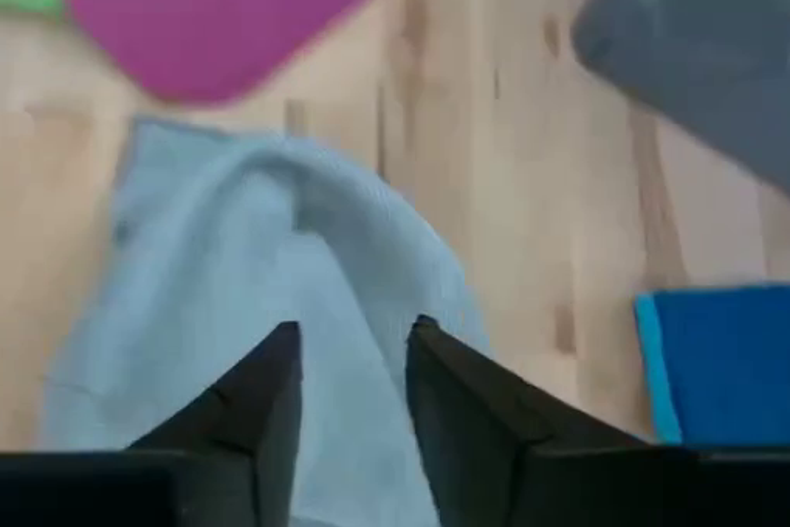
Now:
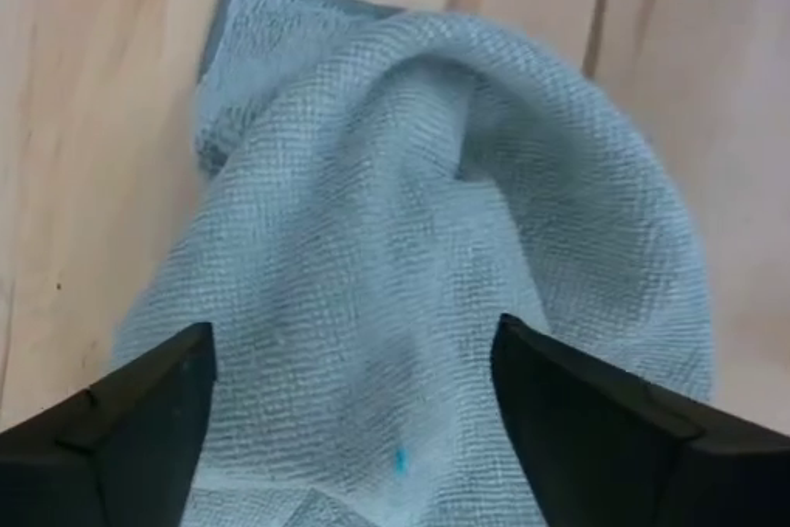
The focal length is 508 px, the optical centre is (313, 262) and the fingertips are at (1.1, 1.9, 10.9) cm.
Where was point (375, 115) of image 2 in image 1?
[235, 199]
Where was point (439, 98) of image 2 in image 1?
[276, 188]
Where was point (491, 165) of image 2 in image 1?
[319, 226]
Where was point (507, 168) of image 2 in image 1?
[329, 228]
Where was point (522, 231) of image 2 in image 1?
[342, 263]
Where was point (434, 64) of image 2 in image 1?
[271, 168]
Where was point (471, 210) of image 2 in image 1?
[305, 251]
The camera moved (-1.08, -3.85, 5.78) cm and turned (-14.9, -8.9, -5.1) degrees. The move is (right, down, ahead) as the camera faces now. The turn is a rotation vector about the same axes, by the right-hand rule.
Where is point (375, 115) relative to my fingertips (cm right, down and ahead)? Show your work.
Same point in image 1: (235, 199)
Lens distortion: small
Without the rotation = (235, 199) rotated by (14.9, 8.9, 5.1) degrees = (325, 55)
Shift in y = 55 - 115 = -60 px
Pixels from centre = 55 - 262 = -207 px
Depth = (focal length · move down - pixels from centre · move ahead) / shift = (508 · (-3.85) - (-207) · 5.78) / (-60) = (-1955.8 - (-1196.46)) / (-60) = -759.34 / (-60) = 12.7 cm
Right of the camera = (x - centre x) · depth / focal length = (375 - 313) · 12.7 / 508 = 1.6 cm
Down from the camera = (y - centre y) · depth / focal length = (115 - 262) · 12.7 / 508 = -3.7 cm
From the fingertips = (right, down, depth) - fingertips = (1.6, -3.7, 12.7) - (1.1, 1.9, 10.9) = (0.5, -5.6, 1.8) cm
Between the fingers? no
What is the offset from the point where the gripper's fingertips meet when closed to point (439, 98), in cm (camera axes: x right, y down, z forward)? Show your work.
Same point in image 1: (276, 188)
Lens distortion: small
Without the rotation = (276, 188) rotated by (14.9, 8.9, 5.1) degrees = (369, 44)
Shift in x = 369 - 439 = -70 px
Pixels from centre = 369 - 313 = 56 px
Depth = (focal length · move right - pixels from centre · move ahead) / shift = (508 · (-1.08) - 56 · 5.78) / (-70) = (-548.64 - 323.68) / (-70) = -872.32 / (-70) = 12.5 cm
Right of the camera = (x - centre x) · depth / focal length = (439 - 313) · 12.5 / 508 = 3.1 cm
Down from the camera = (y - centre y) · depth / focal length = (98 - 262) · 12.5 / 508 = -4.0 cm
From the fingertips = (right, down, depth) - fingertips = (3.1, -4.0, 12.5) - (1.1, 1.9, 10.9) = (2.0, -5.9, 1.6) cm
Between the fingers? no
